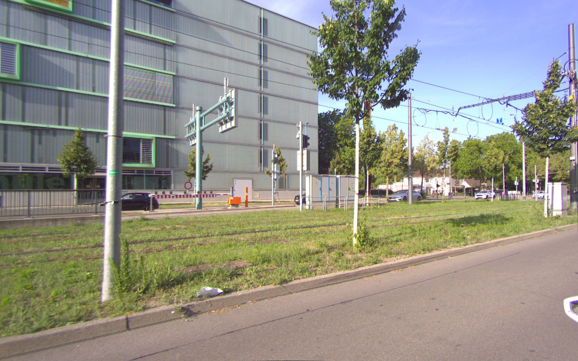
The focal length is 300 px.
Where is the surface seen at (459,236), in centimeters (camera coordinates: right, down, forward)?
(455, 140, 802)

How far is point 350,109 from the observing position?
21.0ft

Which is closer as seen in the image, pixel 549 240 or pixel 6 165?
pixel 549 240

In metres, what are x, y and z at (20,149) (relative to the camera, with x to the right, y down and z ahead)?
(-24.81, -2.94, 27.19)

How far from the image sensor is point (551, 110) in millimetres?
12950

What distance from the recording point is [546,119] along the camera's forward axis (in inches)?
500

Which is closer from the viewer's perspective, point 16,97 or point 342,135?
point 16,97

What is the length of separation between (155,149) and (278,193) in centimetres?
1715

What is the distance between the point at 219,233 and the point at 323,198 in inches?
426

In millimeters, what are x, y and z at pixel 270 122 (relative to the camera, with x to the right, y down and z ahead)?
(-2987, -8259, 42482)

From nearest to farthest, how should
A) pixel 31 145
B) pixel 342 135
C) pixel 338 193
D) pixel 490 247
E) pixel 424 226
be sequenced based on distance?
pixel 490 247, pixel 424 226, pixel 338 193, pixel 31 145, pixel 342 135

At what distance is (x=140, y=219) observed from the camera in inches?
499

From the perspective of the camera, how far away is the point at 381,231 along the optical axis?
948 cm

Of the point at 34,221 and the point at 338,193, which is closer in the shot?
the point at 34,221

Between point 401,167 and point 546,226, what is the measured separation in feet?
125

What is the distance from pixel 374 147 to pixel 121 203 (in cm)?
1912

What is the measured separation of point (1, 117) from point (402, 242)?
115ft

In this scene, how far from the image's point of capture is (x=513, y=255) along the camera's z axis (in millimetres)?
6421

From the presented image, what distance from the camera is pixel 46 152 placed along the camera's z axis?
28259mm

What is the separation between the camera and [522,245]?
760 cm

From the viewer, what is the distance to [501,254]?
6539mm

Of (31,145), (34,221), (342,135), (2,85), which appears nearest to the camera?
(34,221)

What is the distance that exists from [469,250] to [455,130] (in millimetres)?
18347
